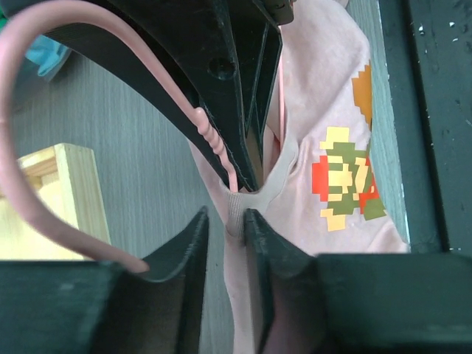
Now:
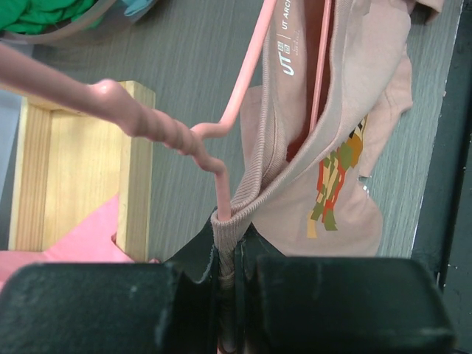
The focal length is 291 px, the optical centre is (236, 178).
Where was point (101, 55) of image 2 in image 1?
[23, 123]
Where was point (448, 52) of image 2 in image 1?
[378, 37]
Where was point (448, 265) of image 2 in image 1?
[451, 248]
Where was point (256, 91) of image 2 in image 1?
hidden
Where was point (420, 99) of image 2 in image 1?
hidden
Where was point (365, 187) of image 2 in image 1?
hidden
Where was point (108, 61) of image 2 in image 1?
[32, 128]
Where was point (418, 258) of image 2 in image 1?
[418, 250]
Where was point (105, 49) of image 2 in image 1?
[26, 115]
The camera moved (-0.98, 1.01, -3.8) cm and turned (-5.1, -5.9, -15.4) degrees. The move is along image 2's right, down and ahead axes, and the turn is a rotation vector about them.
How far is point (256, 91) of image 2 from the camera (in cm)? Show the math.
Match in image 1: hidden, so can't triangulate
Estimated depth ≈ 39.7 cm
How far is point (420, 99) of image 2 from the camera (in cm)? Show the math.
Match in image 1: hidden, so can't triangulate
Estimated depth ≈ 33.4 cm
